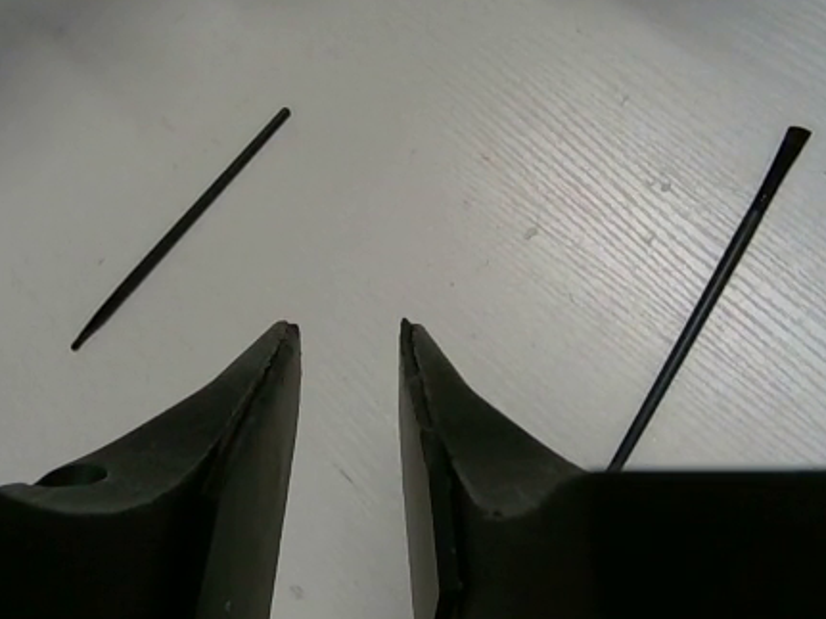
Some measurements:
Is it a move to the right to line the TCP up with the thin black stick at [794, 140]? Yep
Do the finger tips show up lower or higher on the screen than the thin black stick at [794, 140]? Lower
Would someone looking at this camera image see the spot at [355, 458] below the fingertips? Yep
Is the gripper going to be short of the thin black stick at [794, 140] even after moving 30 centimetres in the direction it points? Nope
